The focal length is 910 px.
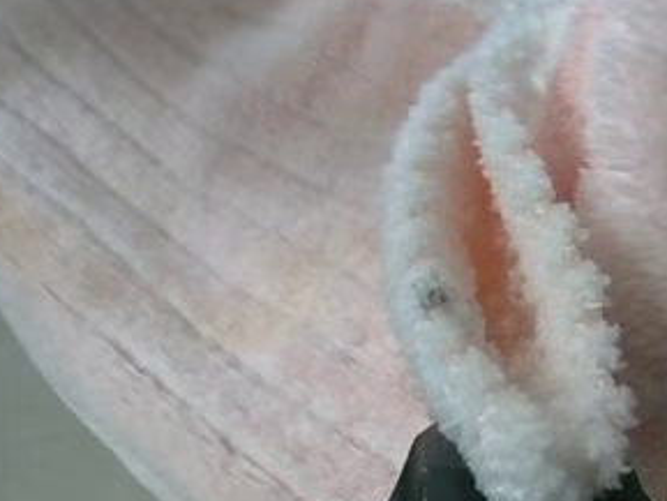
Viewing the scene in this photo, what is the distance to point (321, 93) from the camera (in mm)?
151

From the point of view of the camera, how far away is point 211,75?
162 millimetres

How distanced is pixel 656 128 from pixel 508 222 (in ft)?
0.060

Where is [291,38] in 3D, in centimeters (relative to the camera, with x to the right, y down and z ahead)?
(-0.7, -3.6, 16.1)

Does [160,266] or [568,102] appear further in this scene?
[160,266]

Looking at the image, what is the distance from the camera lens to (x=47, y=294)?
144 mm

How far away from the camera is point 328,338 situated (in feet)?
0.389

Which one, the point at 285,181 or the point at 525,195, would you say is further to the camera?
the point at 285,181

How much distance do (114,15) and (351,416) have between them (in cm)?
10.0

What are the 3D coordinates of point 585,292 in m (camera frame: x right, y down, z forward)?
(0.022, 0.004, 0.077)

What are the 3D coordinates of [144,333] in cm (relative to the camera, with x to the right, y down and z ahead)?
(-2.7, 1.2, 13.4)

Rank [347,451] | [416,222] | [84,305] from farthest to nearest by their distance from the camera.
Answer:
1. [84,305]
2. [347,451]
3. [416,222]

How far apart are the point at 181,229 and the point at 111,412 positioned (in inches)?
1.18

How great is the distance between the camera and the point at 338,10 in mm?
160

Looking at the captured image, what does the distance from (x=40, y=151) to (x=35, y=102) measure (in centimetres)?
1.2

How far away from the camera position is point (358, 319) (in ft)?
0.383

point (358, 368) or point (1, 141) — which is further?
point (1, 141)

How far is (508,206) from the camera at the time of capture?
86mm

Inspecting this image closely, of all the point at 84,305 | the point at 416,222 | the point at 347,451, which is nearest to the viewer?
the point at 416,222

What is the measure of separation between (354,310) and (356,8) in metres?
0.063

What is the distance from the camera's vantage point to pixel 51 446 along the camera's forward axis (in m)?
0.174

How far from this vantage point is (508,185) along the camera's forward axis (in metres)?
0.087
